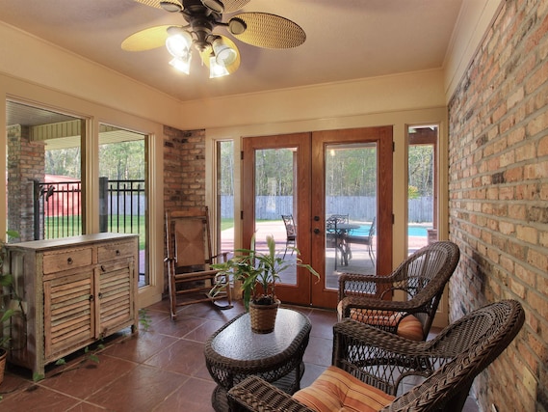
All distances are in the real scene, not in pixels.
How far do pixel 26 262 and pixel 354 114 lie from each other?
3196 millimetres

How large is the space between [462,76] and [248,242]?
8.93ft

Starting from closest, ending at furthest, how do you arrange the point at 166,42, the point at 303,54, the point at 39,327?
the point at 166,42 → the point at 39,327 → the point at 303,54

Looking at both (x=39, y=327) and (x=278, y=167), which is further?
(x=278, y=167)

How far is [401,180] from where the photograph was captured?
3.19 meters

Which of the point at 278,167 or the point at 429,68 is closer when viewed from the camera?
the point at 429,68

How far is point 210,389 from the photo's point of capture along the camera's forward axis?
2.07m

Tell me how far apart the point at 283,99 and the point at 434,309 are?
106 inches

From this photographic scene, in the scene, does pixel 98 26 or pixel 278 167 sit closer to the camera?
pixel 98 26

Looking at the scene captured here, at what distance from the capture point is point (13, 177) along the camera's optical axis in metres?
2.49

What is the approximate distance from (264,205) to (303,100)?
1.32m

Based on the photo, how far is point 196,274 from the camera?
3.33 m

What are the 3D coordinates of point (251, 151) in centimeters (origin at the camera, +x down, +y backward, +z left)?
(-69, -383, 28)

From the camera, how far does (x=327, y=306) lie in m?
3.53

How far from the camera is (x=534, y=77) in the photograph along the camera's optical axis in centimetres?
110

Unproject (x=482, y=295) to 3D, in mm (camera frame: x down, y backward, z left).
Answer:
(510, -1742, -1186)

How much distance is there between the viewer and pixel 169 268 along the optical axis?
3.40m

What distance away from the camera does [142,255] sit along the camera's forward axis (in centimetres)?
374

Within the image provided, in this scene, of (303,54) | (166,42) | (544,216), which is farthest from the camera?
(303,54)

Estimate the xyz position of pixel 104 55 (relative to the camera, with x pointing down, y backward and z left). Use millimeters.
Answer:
(-1365, -2792, 1538)

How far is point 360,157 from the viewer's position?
3388 millimetres

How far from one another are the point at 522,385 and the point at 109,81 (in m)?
3.81

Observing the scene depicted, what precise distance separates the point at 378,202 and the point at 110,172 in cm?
292
